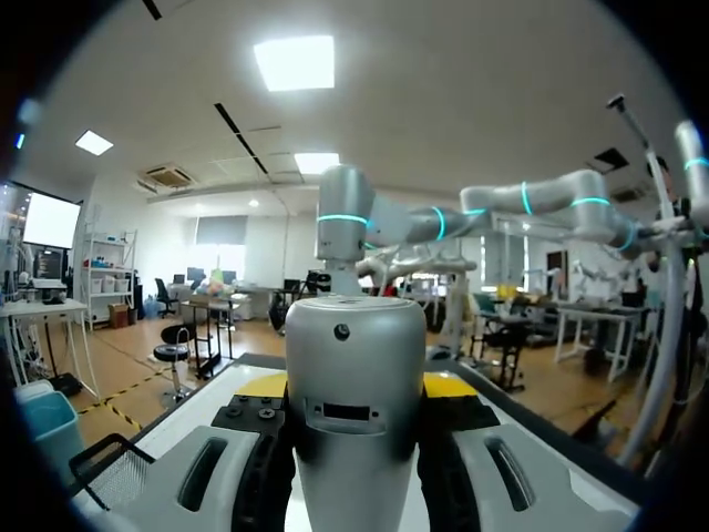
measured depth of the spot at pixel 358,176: 0.42 metres
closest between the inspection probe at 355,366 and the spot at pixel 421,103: the inspection probe at 355,366
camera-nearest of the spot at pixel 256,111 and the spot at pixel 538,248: the spot at pixel 256,111
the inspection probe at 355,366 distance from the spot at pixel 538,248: 5.93 metres
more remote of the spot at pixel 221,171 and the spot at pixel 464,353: the spot at pixel 221,171
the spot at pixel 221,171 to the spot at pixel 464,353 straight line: 4.16 metres
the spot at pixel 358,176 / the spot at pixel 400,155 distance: 2.78 metres
